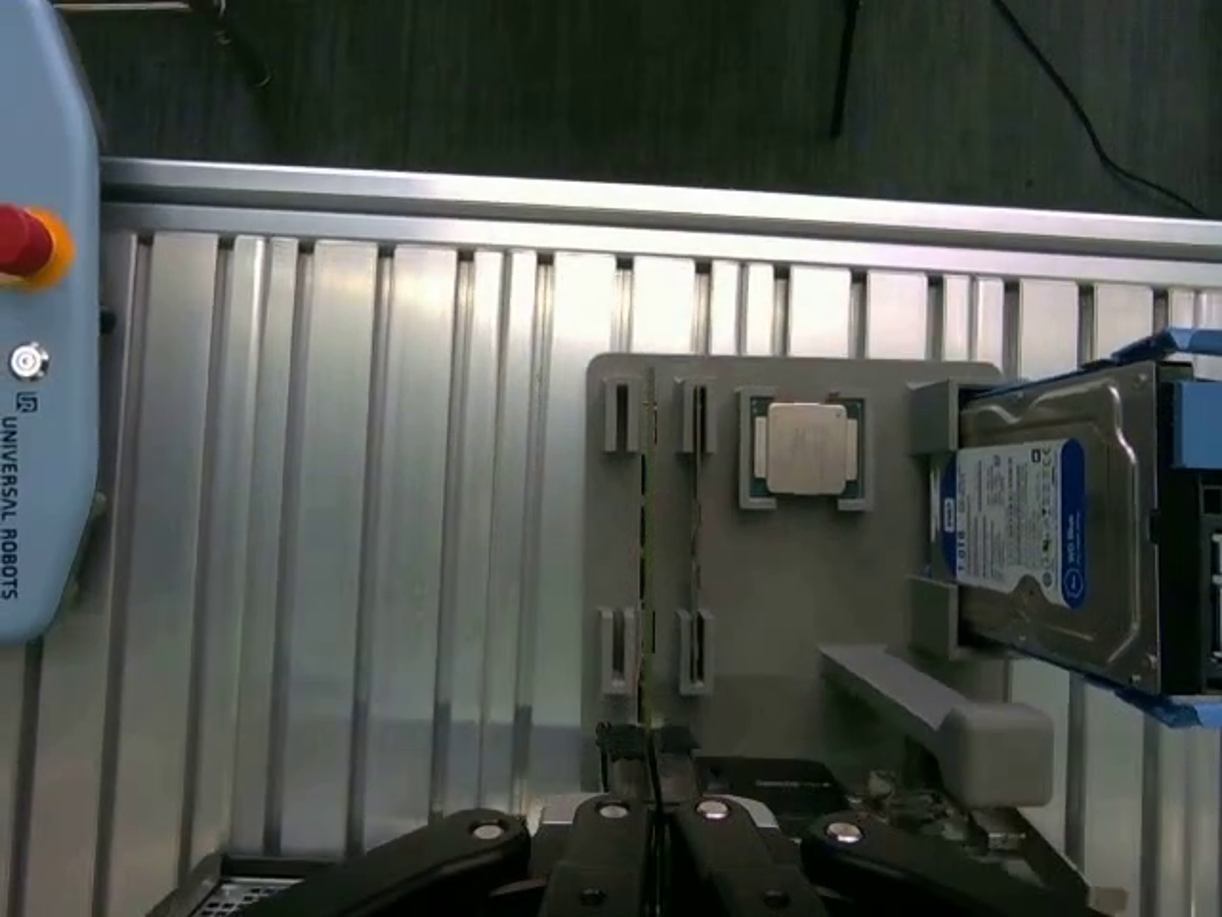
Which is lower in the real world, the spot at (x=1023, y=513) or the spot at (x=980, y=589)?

the spot at (x=980, y=589)

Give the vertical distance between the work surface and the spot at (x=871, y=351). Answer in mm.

roughly 0 millimeters

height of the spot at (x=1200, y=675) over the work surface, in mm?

roughly 150 millimeters

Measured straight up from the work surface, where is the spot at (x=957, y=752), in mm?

roughly 134 millimeters

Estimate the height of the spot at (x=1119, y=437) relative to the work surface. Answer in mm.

roughly 137 millimeters

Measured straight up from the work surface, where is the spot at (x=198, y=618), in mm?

roughly 0 millimeters

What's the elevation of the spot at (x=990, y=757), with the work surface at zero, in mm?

roughly 139 millimeters

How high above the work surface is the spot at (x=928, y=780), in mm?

roughly 20 millimeters

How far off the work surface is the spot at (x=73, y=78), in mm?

roughly 36 millimeters

